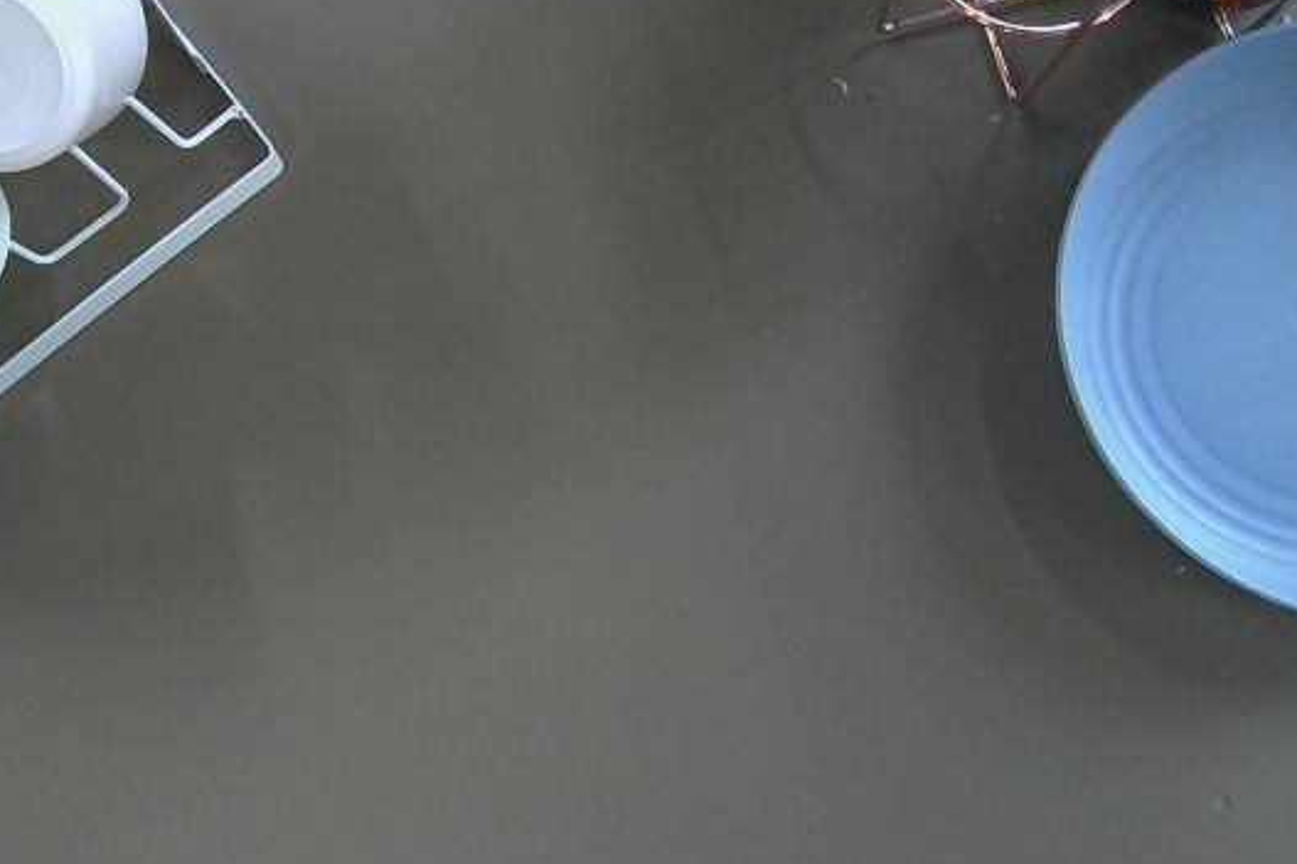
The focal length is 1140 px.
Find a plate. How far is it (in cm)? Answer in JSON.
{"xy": [1221, 358], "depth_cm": 43.2}
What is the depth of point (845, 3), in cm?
46.1
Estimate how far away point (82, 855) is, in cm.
43.5
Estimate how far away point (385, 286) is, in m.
0.457
